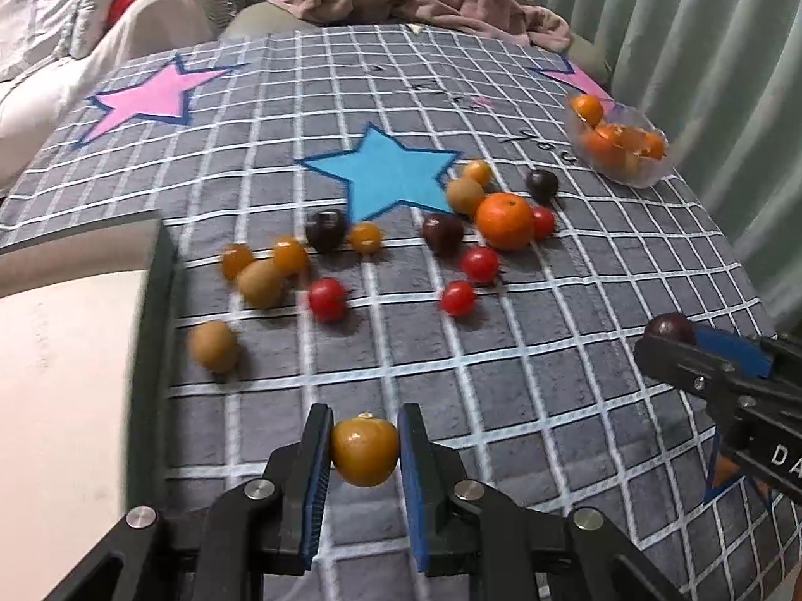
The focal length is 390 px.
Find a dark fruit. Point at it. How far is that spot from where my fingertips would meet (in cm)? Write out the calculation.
Where the fingertips would meet: at (365, 417), depth ≈ 13.1 cm
Dark fruit: at (324, 227), depth ≈ 22.0 cm
Ahead = object depth − fingertip depth = 22.0 − 13.1 = 8.9 cm
Right of the fingertips ≈ -2.4 cm
Down from the fingertips ≈ -8.6 cm
Straight-line distance = √(ahead² + right² + down²) = √(8.9² + (-2.4)² + (-8.6)²) = 12.6 cm
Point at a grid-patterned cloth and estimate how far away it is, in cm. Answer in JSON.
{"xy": [536, 387], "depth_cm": 19.5}
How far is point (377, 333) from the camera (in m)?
0.209
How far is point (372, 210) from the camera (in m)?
0.259
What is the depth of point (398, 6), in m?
0.743
